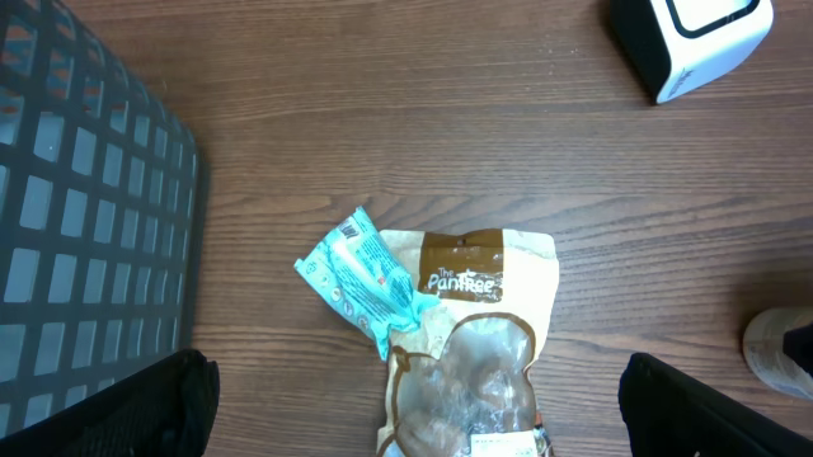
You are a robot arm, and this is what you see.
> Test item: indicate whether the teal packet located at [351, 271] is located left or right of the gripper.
left
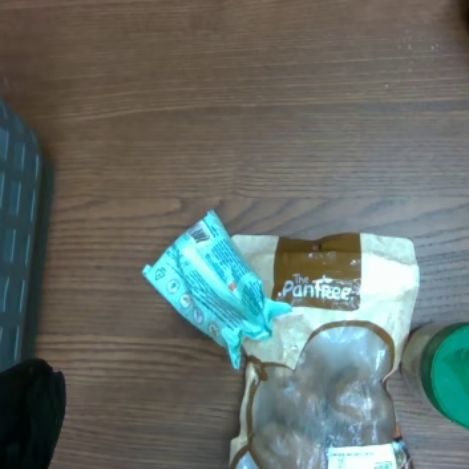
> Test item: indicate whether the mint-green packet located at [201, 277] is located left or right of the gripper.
left
